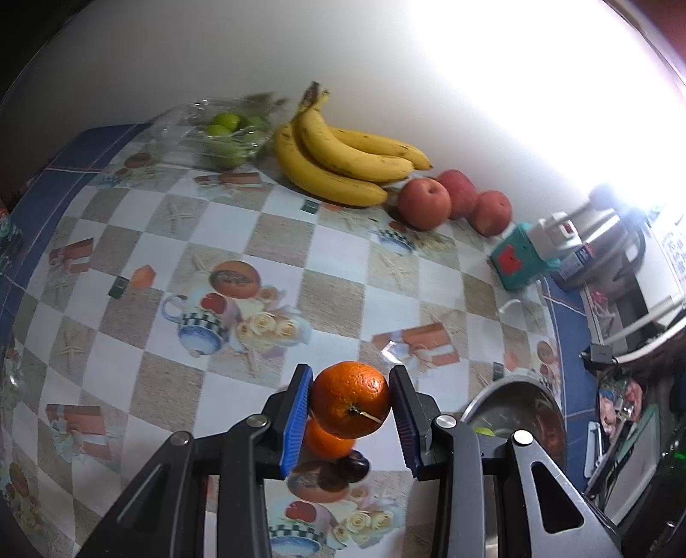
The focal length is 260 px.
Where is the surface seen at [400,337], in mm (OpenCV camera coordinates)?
(54, 36, 267)

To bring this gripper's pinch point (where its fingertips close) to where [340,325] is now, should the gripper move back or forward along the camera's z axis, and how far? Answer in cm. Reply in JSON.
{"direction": "forward", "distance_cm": 12.3}

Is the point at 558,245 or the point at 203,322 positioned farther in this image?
the point at 558,245

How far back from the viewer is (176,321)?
0.677ft

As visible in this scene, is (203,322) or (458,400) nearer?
(203,322)

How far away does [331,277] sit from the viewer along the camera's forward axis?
273 millimetres

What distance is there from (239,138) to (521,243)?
411 millimetres

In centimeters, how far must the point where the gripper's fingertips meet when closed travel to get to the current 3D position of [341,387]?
2.7

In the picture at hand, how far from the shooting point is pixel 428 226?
33.4 centimetres

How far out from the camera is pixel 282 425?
0.073 m

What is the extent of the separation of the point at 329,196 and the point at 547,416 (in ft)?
1.355

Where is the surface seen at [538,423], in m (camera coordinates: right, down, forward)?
(0.261, 0.165, 0.261)

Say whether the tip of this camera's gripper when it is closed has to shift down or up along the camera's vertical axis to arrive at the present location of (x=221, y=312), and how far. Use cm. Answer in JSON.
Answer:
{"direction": "up", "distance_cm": 2.5}

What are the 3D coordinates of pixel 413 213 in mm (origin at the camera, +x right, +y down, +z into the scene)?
(85, -115, 321)

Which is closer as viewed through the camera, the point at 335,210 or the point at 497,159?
the point at 335,210

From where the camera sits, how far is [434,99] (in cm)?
30.2

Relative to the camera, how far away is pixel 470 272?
1.124 feet

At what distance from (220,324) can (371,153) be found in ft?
0.923

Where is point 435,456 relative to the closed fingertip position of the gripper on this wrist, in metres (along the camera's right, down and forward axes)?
(0.026, 0.010, -0.067)

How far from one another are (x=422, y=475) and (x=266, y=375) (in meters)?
0.177

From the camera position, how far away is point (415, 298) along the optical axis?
293 mm

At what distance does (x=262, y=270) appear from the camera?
0.254 m

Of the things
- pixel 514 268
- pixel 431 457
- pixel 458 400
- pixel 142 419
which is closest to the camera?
pixel 431 457

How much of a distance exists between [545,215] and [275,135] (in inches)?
21.46

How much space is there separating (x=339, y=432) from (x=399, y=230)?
28.3 cm

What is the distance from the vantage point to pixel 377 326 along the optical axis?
26.5 cm

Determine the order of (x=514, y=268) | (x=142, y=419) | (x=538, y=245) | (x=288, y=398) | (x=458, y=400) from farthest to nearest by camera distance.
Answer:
1. (x=514, y=268)
2. (x=538, y=245)
3. (x=458, y=400)
4. (x=142, y=419)
5. (x=288, y=398)
